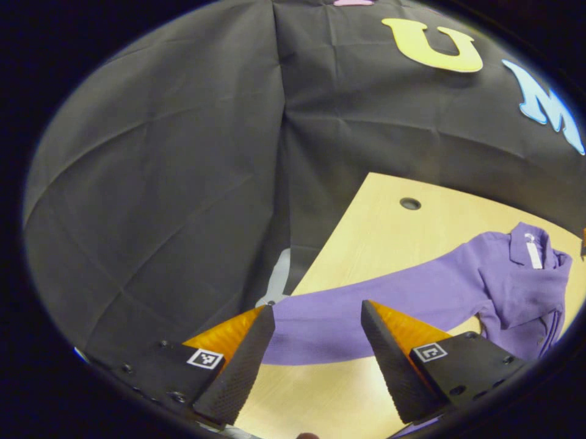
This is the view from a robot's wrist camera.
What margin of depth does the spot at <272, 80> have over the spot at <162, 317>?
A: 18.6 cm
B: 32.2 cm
A

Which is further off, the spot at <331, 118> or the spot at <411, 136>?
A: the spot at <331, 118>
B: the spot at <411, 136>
A

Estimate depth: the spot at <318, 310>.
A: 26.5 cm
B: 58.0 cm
A

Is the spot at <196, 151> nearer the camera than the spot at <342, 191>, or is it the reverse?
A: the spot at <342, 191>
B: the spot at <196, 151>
B

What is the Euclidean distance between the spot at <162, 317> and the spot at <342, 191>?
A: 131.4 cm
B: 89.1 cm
B

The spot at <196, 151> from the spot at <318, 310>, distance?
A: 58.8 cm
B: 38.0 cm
A

